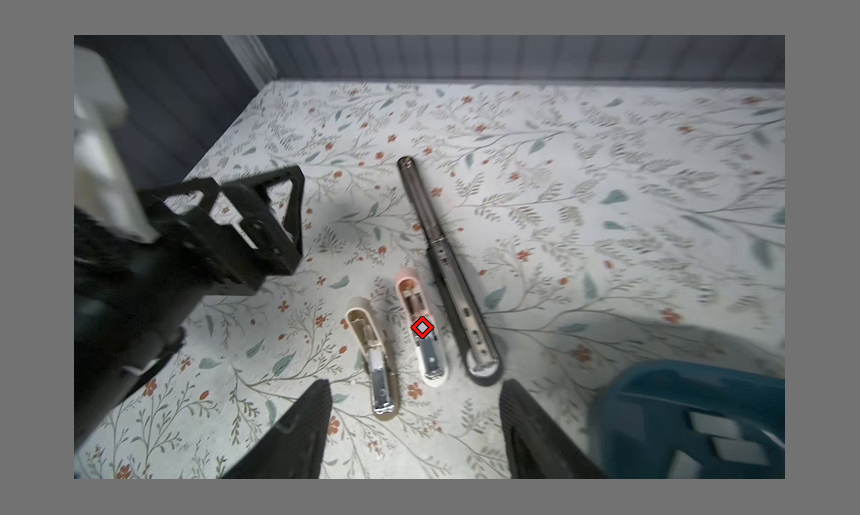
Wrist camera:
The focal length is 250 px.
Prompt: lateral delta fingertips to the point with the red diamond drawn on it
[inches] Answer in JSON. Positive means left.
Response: {"left_in": -0.3}

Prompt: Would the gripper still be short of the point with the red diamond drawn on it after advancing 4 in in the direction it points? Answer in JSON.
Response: {"estimate": true}

